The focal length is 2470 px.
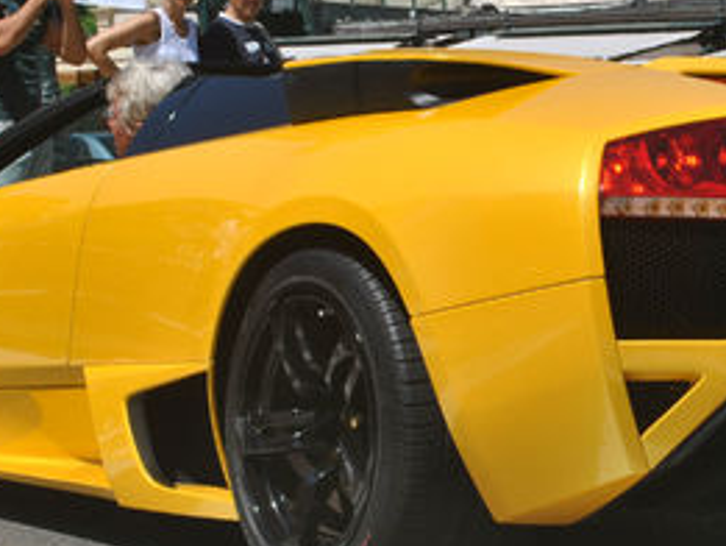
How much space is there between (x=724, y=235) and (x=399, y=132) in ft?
2.66

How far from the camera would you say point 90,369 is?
579 centimetres

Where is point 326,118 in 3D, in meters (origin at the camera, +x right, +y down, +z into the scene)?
(-0.08, -0.34, 5.47)

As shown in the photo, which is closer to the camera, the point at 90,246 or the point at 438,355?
the point at 438,355

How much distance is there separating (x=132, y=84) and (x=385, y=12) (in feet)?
147

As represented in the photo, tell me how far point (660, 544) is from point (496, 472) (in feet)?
4.31

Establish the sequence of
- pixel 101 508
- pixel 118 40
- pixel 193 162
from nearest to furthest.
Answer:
pixel 193 162
pixel 101 508
pixel 118 40

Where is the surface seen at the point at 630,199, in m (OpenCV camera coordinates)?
(0.49, -0.13, 4.48)

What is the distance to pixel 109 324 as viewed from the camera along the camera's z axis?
5732 millimetres

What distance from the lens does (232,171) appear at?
541cm

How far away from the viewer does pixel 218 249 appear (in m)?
5.33

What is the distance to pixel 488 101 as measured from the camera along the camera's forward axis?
16.5 ft

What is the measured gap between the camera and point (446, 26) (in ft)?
151

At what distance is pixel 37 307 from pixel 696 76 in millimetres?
1828

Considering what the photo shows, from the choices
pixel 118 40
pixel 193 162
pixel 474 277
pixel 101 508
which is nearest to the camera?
pixel 474 277

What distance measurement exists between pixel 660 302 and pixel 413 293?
0.52m

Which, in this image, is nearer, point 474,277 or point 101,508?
point 474,277

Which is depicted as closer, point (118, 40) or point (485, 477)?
point (485, 477)

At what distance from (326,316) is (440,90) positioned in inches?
24.1

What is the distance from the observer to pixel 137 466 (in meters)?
5.59

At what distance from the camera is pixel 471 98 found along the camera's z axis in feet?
16.9

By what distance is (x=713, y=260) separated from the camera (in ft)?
14.8

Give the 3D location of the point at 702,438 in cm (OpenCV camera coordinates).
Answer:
(61, 30, 445)
